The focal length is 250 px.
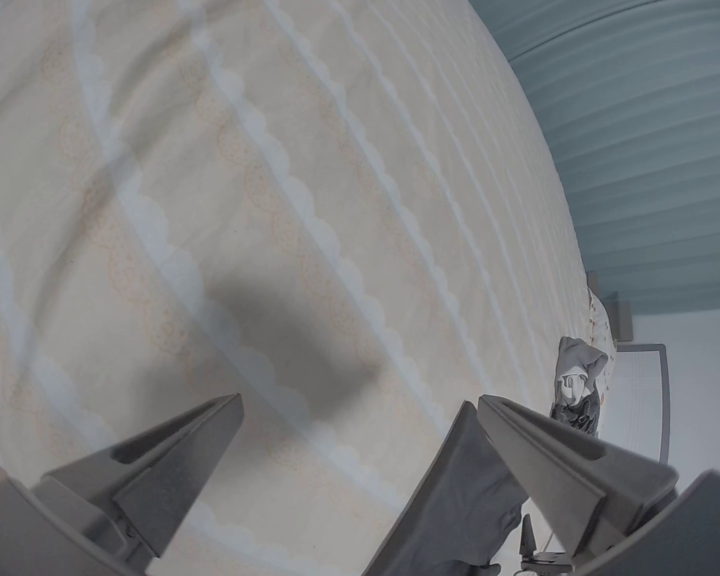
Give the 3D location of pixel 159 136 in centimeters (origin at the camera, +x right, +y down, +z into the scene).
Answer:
(-9.9, -7.4, 9.2)

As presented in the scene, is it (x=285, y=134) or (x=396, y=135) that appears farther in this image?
(x=396, y=135)

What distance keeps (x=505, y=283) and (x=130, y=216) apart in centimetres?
37.1

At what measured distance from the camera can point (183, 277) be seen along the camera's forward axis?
3.95 inches

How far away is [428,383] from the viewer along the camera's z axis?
19.8 cm

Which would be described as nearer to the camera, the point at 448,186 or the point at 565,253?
the point at 448,186

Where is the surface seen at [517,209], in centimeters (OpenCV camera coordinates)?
(26.5, -13.0, 37.4)

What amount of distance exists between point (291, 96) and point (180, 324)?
154 mm

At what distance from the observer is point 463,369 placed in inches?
9.10

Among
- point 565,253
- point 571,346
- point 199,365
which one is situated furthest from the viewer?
point 565,253

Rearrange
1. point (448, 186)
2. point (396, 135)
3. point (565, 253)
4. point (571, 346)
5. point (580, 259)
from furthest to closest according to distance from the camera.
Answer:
point (580, 259) > point (565, 253) > point (571, 346) > point (448, 186) > point (396, 135)

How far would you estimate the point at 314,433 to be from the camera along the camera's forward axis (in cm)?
13.4

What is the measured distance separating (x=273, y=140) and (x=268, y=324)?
0.348 feet

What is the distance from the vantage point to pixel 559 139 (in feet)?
3.218

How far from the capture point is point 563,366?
0.479 metres

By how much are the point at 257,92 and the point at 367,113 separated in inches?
3.60

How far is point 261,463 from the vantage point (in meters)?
0.112

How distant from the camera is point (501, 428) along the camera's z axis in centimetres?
7.3

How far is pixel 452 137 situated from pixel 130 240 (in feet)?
1.031

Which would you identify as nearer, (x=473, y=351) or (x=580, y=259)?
(x=473, y=351)

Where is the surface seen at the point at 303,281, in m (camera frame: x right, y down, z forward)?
(-0.032, -0.004, 0.139)

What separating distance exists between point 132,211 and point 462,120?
1.208 ft

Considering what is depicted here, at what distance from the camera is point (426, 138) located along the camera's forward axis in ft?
0.743
